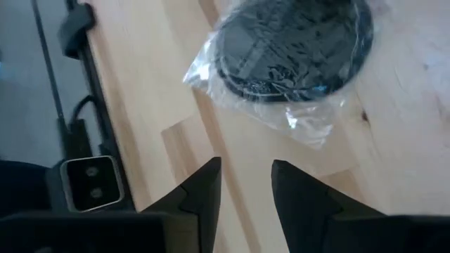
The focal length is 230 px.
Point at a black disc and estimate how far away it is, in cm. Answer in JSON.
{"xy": [294, 43], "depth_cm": 13.9}
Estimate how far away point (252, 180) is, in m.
0.156
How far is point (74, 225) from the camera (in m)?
0.035
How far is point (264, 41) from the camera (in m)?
0.147
